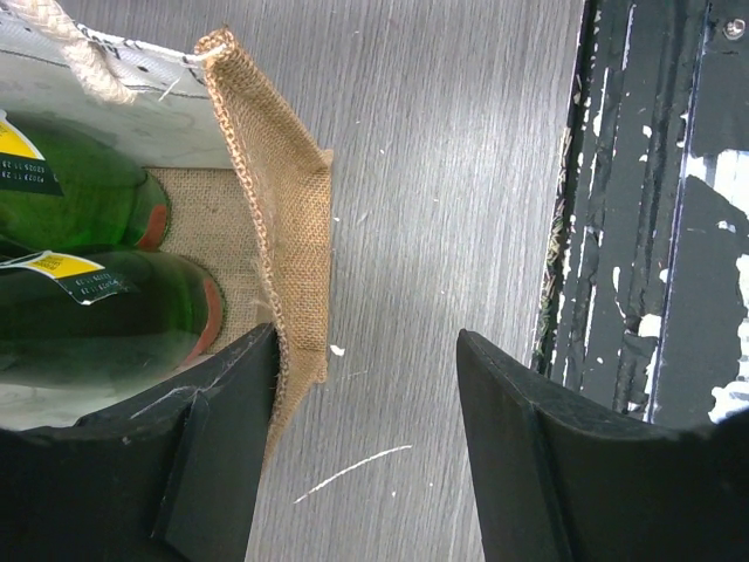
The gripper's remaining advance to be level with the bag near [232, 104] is 0.048 metres.
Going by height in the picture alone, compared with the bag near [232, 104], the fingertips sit lower.
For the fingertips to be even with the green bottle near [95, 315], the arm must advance 0.018 metres.
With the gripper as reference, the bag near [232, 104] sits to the left.
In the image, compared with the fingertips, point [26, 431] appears lower.
